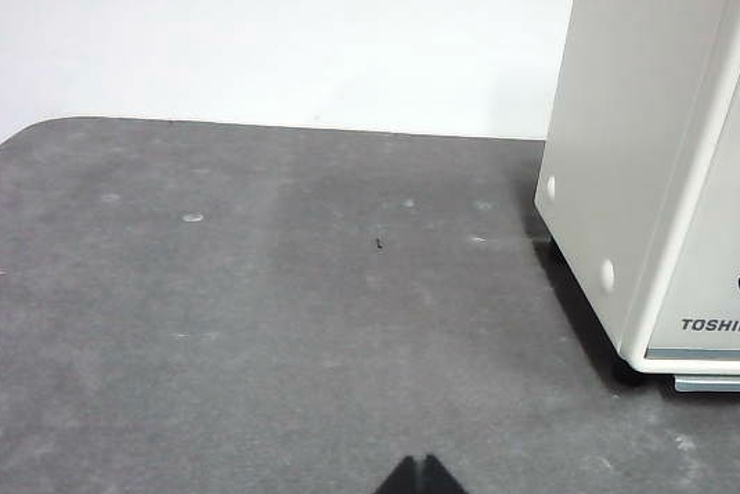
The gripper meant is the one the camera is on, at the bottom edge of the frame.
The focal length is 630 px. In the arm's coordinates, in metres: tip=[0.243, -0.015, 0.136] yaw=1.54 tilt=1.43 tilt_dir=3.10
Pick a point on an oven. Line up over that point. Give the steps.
Oven: pixel (688, 181)
Where the gripper would land: below the image
Gap right in the image ≈ 0.109 m
Gap up in the image ≈ 0.162 m
Image right, in the arm's axes = (cos(yaw), sin(yaw)) = (cos(1.54), sin(1.54)) = (0.031, 1.000)
Image up, in the arm's axes = (-sin(yaw), cos(yaw)) = (-1.000, 0.031)
Move = gap right × image right + gap up × image up = 0.109 × (0.031, 1.000) + 0.162 × (-1.000, 0.031) = (-0.159, 0.114) m
Target = tip + move = (0.243, -0.015) + (-0.159, 0.114) = (0.084, 0.099) m
Length of the move = √((-0.159)² + 0.114²) = 0.196 m
Lined up before moving (within 0.02 m)? 0.196 ≥ 0.02, so no
